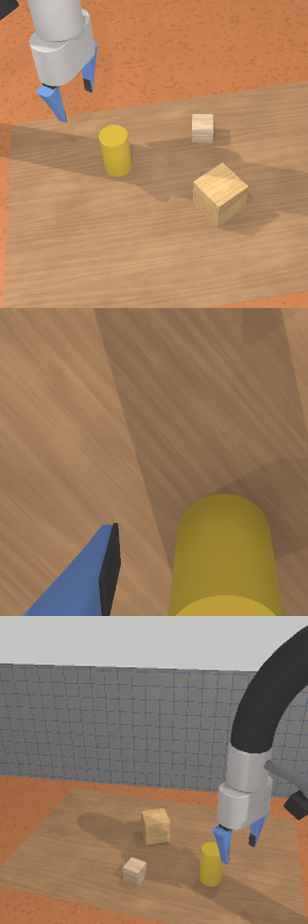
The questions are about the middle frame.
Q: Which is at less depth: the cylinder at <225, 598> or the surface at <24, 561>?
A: The cylinder at <225, 598>.
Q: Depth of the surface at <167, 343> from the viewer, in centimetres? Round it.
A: 23cm.
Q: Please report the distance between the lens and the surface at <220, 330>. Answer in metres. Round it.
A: 0.23m.
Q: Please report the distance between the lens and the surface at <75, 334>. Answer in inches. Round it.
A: 9in.
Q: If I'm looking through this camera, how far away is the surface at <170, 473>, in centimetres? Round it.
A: 25cm.
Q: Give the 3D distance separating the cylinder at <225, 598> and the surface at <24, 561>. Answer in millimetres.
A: 119mm.
